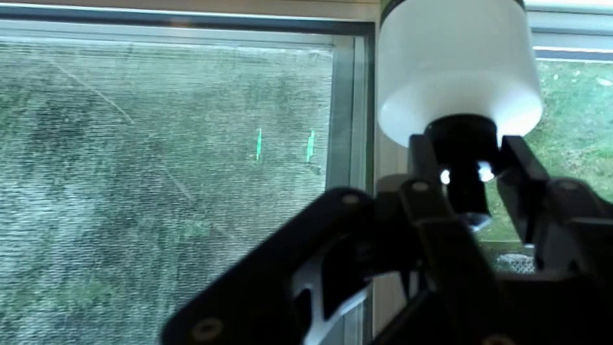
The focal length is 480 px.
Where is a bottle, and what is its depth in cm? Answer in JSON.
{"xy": [456, 62], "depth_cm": 15.6}
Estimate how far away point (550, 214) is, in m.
0.124
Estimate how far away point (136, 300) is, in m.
0.321
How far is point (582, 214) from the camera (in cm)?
11.3
